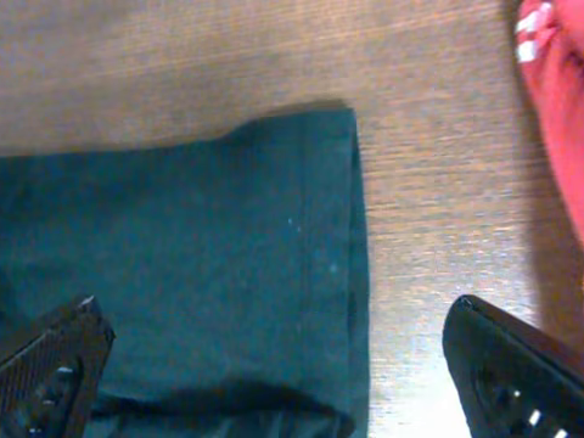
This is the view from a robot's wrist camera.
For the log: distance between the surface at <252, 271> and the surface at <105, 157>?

11.0 centimeters.

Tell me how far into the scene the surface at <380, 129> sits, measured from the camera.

20.7 centimeters.

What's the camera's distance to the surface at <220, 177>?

21.7 centimeters.

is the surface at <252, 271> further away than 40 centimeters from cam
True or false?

False.

